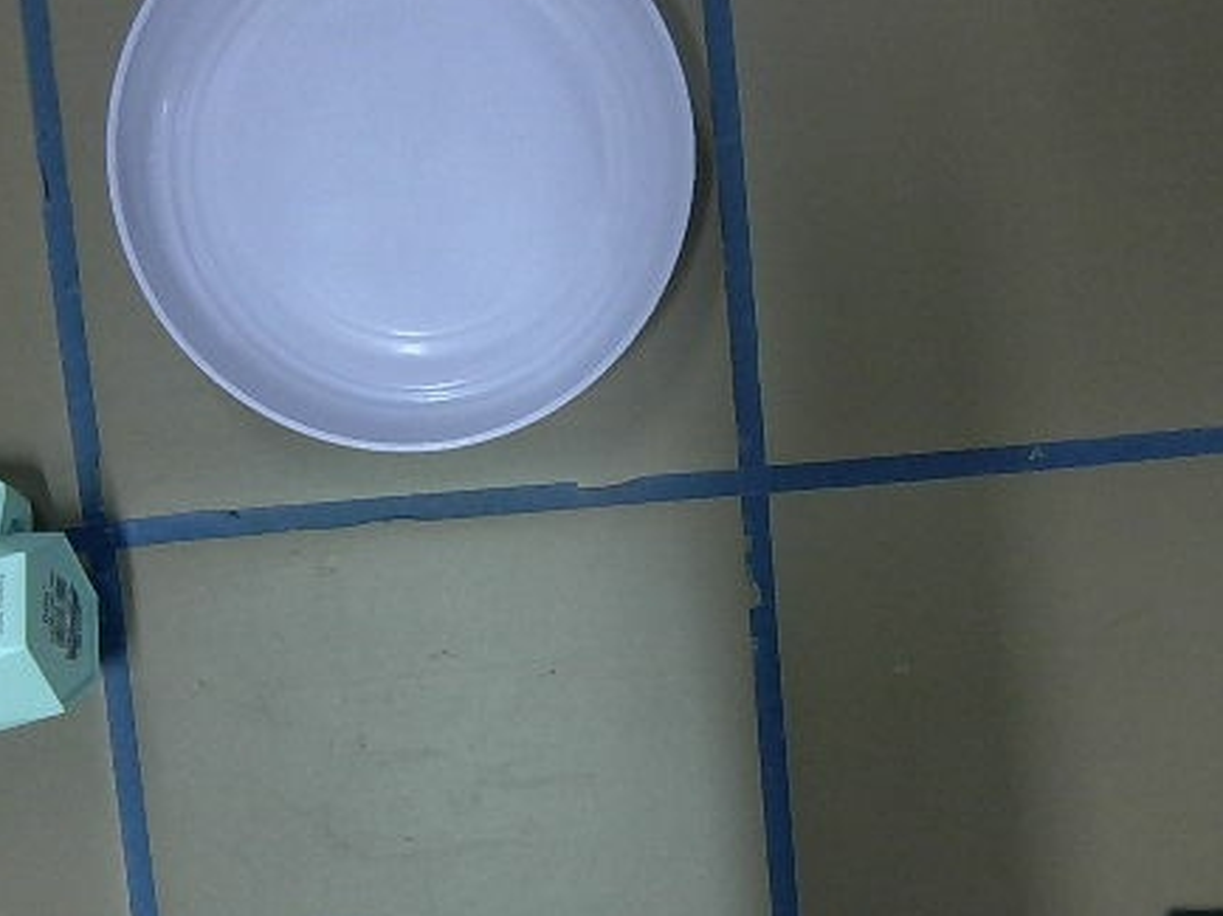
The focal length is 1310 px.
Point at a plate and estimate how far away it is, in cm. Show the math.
Location: (404, 133)
Edges: (108, 152), (691, 152)
Apparent size = 691 - 108 = 583 px
Physical size ~ 20.0 cm
Distance from the camera = focal length * physical size / apparent size = 1310 * 20.0 / 583 = 44.9 cm
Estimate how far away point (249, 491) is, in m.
0.481
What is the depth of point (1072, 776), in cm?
48.4
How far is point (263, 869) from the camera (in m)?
0.495
